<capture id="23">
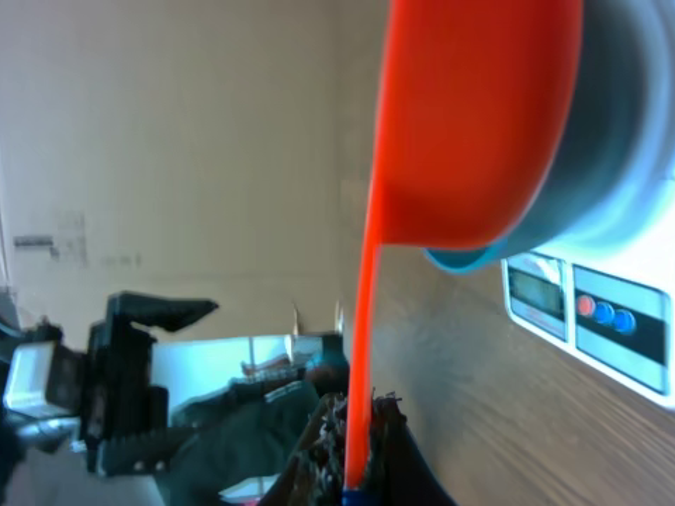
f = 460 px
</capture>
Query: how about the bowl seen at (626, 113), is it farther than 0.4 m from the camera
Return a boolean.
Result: False
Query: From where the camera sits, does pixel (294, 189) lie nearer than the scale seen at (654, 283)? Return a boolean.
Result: False
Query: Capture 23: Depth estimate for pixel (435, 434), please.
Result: Judging by eye, pixel (435, 434) is 0.544 m from the camera.
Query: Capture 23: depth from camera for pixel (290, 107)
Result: The camera is separated from pixel (290, 107) by 0.951 m.
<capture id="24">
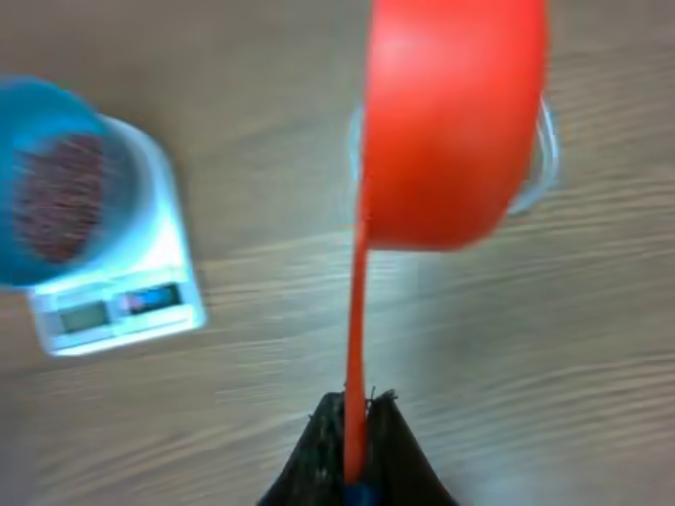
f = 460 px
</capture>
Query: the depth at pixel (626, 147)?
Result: Along the camera's viewing axis, pixel (626, 147) is 0.395 m out.
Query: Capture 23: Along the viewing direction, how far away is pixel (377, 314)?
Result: The estimated depth of pixel (377, 314) from the camera is 0.762 m.
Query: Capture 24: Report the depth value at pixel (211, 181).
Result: The camera is separated from pixel (211, 181) by 0.455 m.
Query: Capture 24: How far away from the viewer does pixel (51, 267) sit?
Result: Pixel (51, 267) is at a depth of 0.415 m.
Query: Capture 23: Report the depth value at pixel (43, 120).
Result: Measured from the camera, pixel (43, 120) is 0.835 m away.
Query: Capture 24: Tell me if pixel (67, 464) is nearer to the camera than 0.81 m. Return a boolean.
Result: True
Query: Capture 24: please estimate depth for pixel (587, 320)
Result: The depth of pixel (587, 320) is 0.399 m.
